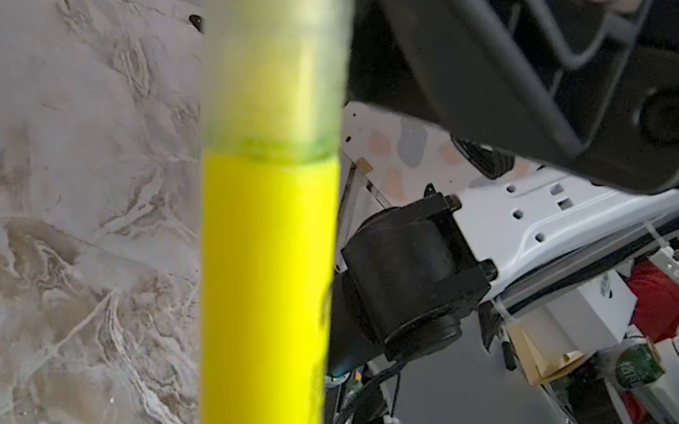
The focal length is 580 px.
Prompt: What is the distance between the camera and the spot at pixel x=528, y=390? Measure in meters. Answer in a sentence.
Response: The z-distance from the camera to the spot at pixel x=528, y=390 is 0.781 meters.

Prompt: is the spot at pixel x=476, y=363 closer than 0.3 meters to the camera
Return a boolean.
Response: False

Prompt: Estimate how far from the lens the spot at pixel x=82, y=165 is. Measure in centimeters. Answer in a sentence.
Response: In this image, the depth of the spot at pixel x=82, y=165 is roughly 37.5 centimeters.

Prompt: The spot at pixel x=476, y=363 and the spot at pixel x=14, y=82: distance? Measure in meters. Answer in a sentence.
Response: The 3D distance between the spot at pixel x=476, y=363 and the spot at pixel x=14, y=82 comes to 0.556 meters.

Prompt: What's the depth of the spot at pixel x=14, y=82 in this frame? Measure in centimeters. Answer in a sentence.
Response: From the lens, the spot at pixel x=14, y=82 is about 36.4 centimeters away.

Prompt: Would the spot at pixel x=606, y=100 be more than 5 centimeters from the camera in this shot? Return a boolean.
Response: True

